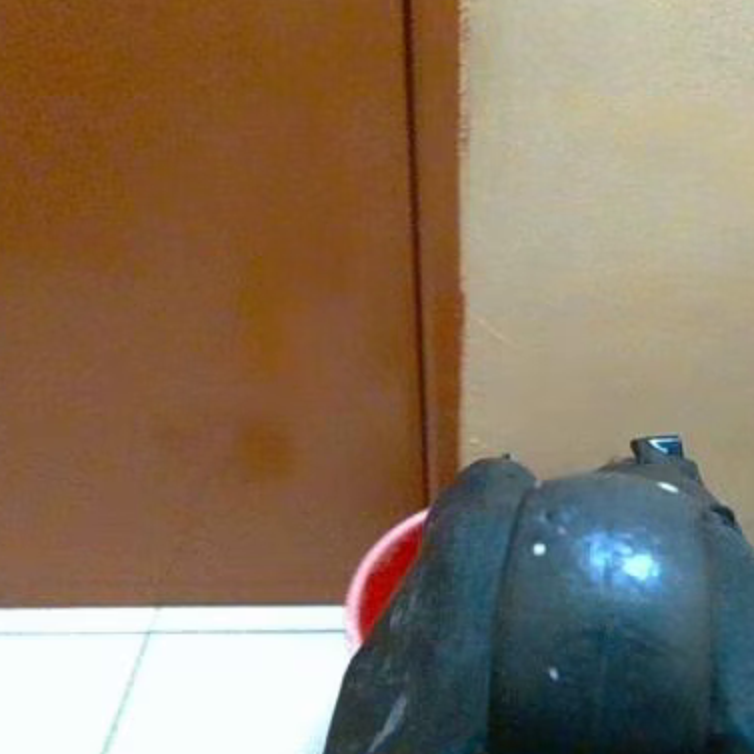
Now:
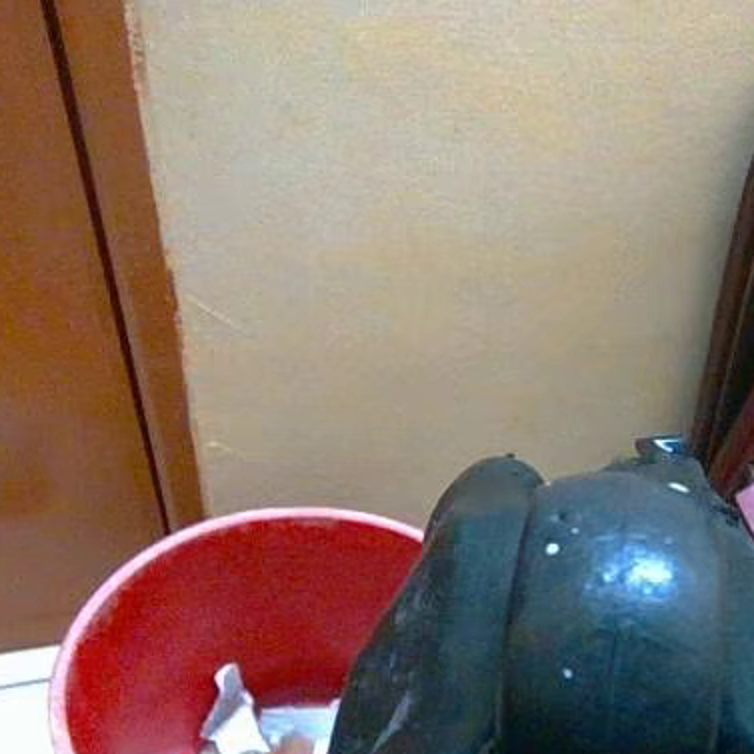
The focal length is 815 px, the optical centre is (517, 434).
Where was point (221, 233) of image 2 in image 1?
[505, 264]
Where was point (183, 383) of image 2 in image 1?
[460, 385]
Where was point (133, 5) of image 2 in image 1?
[466, 96]
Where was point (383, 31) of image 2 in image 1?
[646, 106]
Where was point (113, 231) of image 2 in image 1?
[428, 260]
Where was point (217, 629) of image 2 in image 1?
hidden
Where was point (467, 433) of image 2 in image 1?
[686, 450]
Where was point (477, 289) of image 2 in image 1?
[705, 319]
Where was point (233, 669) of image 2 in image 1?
hidden
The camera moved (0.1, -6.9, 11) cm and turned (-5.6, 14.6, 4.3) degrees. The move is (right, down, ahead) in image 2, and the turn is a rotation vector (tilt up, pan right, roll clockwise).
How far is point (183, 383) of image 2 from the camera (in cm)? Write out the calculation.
In image 1: (460, 385)
Lens distortion: small
Corrected for the turn = (460, 385) rotated by (5.6, -14.6, -4.3) degrees = (234, 312)
Parallax in y = 312 - 383 = -71 px
Pixels from centre = 312 - 434 = -122 px
Depth = (focal length * move down - pixels from centre * move ahead) / parallax = (815 * (-6.9) - (-122) * 11) / (-71) = (-5623.5 - (-1342)) / (-71) = -4281.5 / (-71) = 60.3 cm
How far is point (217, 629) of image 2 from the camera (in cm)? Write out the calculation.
In image 1: hidden, so can't triangulate
Depth by eye ≈ 67.4 cm
